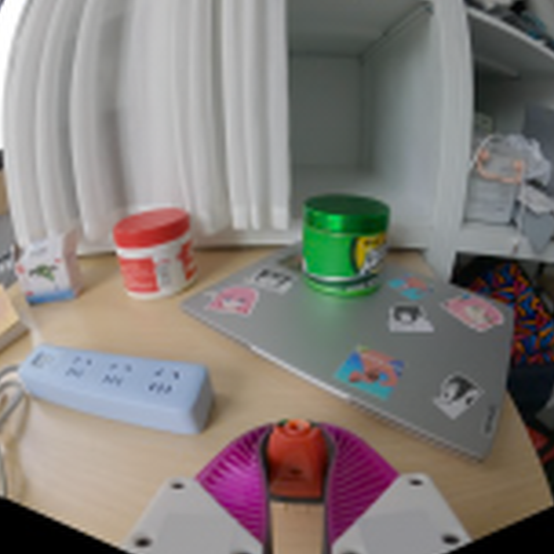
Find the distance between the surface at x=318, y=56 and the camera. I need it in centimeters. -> 85.1
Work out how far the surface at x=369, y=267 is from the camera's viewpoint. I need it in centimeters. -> 30.7
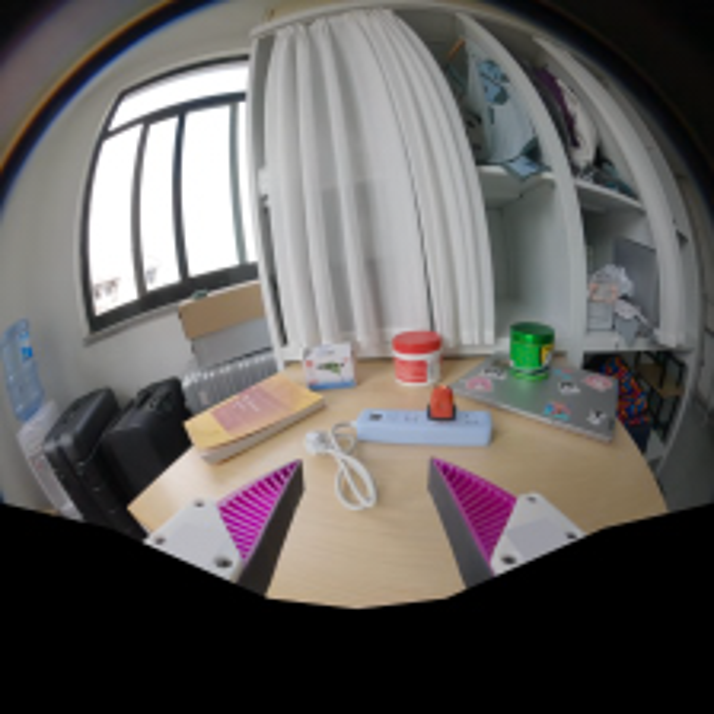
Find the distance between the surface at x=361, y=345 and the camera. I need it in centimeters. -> 60.0
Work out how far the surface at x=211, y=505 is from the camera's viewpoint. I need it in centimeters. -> 9.0
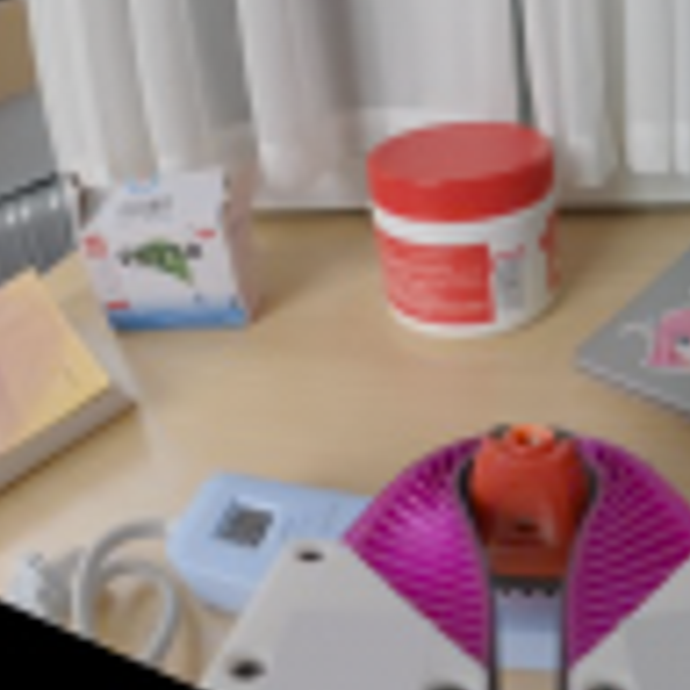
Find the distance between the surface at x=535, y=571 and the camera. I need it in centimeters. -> 12.5
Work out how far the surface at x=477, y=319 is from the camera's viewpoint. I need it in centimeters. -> 30.5
